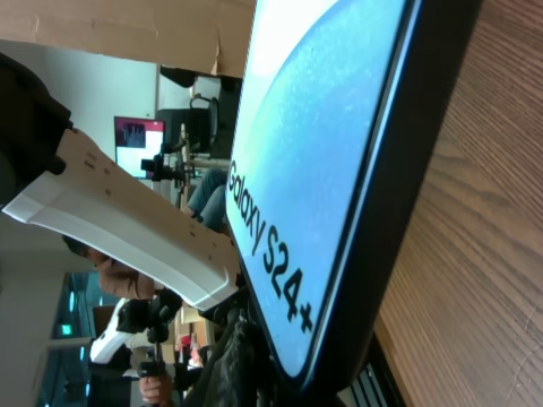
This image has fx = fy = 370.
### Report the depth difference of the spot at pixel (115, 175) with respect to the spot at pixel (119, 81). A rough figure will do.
around -3.48 m

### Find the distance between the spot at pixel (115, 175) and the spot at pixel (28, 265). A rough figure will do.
around 5.09 m

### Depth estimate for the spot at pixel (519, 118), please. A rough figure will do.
around 0.24 m

